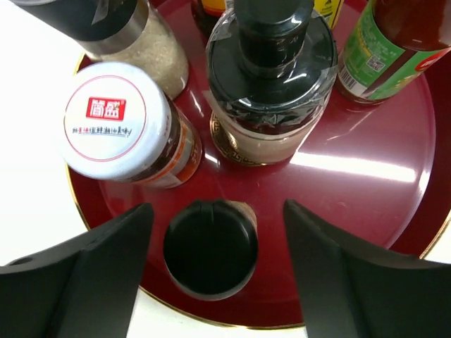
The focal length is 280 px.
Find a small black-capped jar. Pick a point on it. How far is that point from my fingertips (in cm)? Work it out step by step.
Where the fingertips would meet: pixel (217, 207), depth ≈ 14.9 cm
Small black-capped jar: pixel (210, 248), depth ≈ 11.2 cm
Ahead = object depth - fingertip depth = 11.2 - 14.9 = -3.7 cm
Right of the fingertips ≈ -0.2 cm
Down from the fingertips ≈ 1.2 cm
Total distance = √(ahead² + right² + down²) = √((-3.7)² + (-0.2)² + 1.2²) = 3.9 cm
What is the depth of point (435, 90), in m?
0.207
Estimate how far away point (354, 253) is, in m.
0.076
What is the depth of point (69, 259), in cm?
7.5
